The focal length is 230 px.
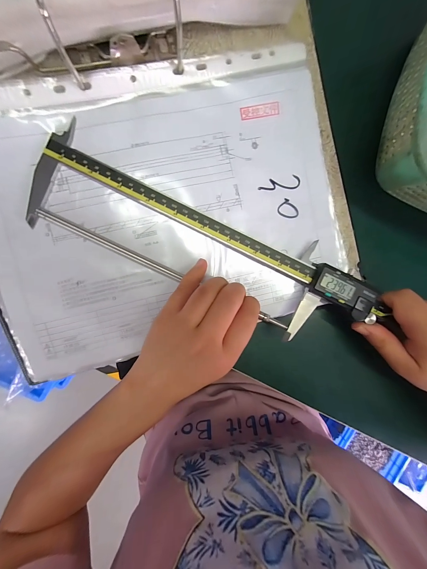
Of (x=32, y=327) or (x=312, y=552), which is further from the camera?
(x=32, y=327)

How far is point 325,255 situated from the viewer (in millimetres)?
220

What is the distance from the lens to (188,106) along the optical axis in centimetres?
19.8

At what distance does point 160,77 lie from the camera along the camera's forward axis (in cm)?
19.2

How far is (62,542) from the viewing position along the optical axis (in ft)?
0.631

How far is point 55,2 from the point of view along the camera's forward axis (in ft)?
0.514

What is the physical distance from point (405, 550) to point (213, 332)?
0.190m

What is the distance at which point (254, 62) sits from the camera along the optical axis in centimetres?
19.6

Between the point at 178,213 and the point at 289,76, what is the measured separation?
155mm

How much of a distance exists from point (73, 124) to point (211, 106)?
0.384 ft

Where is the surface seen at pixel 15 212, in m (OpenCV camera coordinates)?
(-0.164, -0.060, 0.189)

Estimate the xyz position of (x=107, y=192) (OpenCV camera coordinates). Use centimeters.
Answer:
(-9.2, -8.0, 19.7)

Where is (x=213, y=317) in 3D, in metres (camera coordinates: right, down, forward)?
(0.000, 0.024, 0.166)

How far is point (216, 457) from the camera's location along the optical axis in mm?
218

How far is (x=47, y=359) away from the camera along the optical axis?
0.201 meters

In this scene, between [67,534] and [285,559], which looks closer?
[285,559]

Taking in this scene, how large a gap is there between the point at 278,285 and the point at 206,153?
0.138 meters

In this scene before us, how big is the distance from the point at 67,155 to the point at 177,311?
6.23 inches

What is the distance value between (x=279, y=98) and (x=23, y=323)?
29.7 cm

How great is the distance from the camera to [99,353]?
206 millimetres

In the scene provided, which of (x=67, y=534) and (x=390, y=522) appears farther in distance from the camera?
(x=67, y=534)
